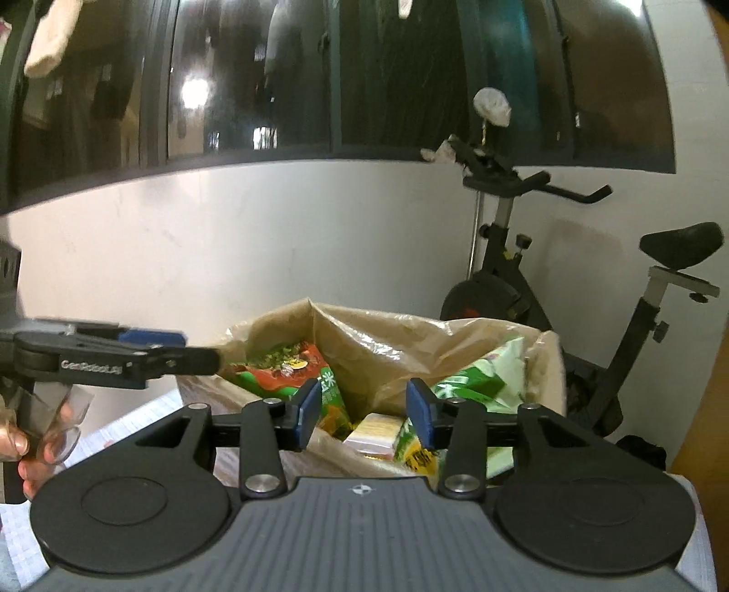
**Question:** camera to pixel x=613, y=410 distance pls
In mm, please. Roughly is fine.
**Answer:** 743 millimetres

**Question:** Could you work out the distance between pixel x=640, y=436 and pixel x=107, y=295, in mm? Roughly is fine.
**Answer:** 1855 millimetres

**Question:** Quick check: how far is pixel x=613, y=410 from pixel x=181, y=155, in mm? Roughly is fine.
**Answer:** 1669 millimetres

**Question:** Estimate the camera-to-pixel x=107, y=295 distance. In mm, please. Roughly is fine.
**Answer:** 941 millimetres

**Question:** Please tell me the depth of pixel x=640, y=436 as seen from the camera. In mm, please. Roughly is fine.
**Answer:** 784 millimetres

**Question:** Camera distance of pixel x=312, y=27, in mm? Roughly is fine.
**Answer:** 1108 millimetres

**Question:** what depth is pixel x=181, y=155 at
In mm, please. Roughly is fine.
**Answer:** 1076 millimetres

